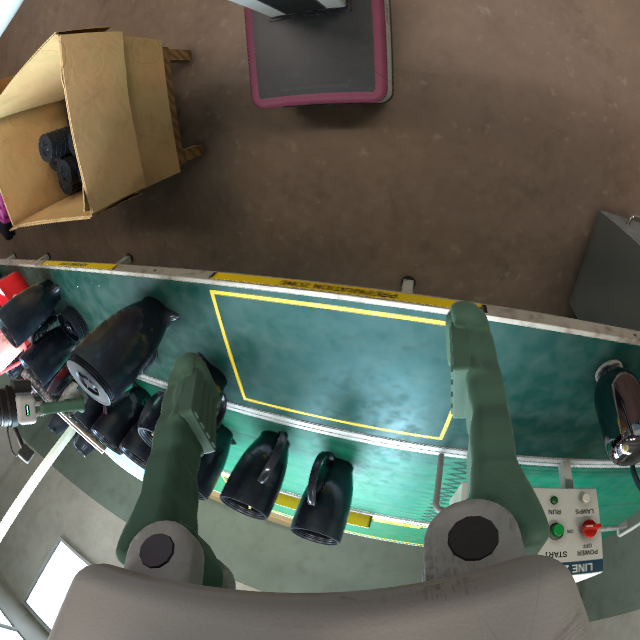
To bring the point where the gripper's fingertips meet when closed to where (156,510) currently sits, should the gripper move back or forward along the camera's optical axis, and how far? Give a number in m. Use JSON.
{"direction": "back", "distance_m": 0.070}

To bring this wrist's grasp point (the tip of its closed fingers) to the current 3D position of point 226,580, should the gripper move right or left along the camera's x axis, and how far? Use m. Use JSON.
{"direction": "left", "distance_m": 0.025}

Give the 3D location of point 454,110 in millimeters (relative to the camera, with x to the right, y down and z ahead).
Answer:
(424, -660, 817)

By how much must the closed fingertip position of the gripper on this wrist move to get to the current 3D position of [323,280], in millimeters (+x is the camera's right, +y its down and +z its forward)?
(13, -183, 1235)

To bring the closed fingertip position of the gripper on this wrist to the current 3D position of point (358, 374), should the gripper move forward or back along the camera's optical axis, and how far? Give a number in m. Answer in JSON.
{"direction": "forward", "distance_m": 0.463}

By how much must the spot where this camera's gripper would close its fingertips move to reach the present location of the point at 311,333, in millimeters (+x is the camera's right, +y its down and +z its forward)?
(-17, 8, 436)

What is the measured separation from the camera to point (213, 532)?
2.601 metres

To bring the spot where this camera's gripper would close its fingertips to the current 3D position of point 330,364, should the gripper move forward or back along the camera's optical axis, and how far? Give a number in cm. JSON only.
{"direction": "forward", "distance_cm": 46.9}

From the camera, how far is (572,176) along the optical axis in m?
0.789

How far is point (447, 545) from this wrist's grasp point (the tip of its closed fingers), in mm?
96

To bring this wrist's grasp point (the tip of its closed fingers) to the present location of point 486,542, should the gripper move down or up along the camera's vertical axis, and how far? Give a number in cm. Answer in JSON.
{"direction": "down", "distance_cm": 2.3}

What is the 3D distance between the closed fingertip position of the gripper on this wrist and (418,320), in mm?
383

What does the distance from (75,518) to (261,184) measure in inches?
159.07

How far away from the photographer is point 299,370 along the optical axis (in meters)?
0.642

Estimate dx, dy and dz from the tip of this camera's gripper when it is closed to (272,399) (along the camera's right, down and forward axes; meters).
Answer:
(-0.112, 0.169, 0.601)

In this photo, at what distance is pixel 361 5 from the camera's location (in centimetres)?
53.0

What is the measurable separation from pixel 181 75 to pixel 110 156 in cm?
59.0

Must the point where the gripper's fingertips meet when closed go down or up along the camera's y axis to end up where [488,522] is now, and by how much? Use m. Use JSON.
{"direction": "down", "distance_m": 0.021}

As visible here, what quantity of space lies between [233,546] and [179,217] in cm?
285.9

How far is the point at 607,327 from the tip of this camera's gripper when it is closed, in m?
0.545
